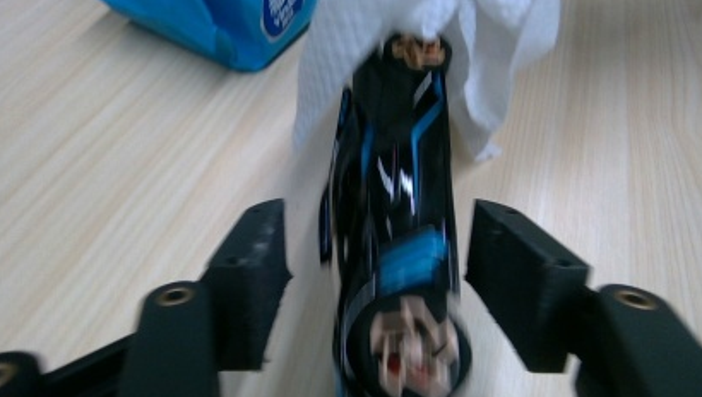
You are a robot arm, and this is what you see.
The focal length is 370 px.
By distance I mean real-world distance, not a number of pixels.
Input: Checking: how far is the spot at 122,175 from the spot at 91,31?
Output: Roughly 128 millimeters.
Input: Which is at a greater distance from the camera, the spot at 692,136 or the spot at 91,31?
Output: The spot at 91,31.
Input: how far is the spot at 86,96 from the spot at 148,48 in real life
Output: Roughly 47 millimeters.
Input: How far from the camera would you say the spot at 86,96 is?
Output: Roughly 203 millimeters.
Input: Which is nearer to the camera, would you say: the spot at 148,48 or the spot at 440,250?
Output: The spot at 440,250.
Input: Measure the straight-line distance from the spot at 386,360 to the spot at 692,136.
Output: Roughly 201 millimeters.
